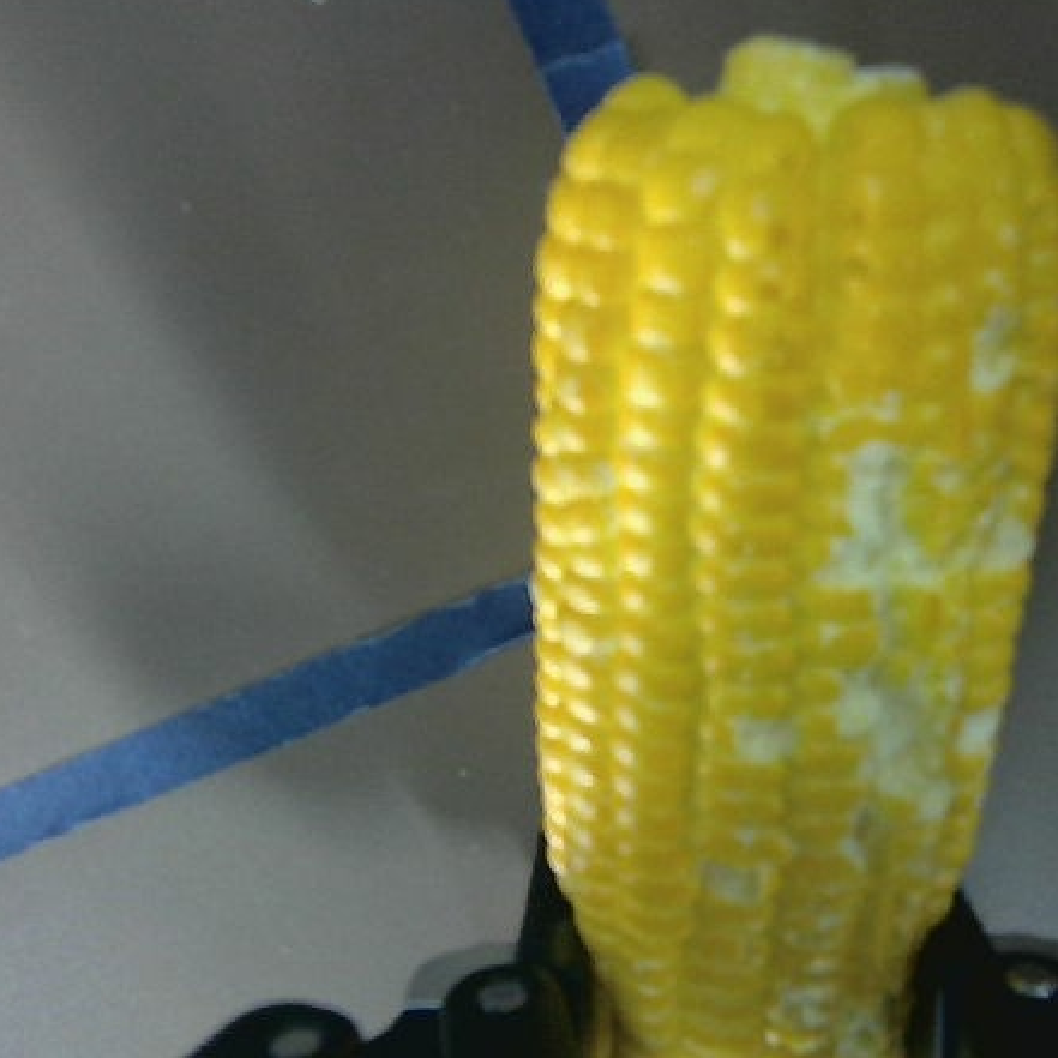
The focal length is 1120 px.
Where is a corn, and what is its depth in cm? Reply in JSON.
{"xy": [807, 269], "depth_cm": 9.6}
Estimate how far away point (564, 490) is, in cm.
10.9
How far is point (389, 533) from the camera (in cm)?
15.7
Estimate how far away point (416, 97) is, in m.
0.137
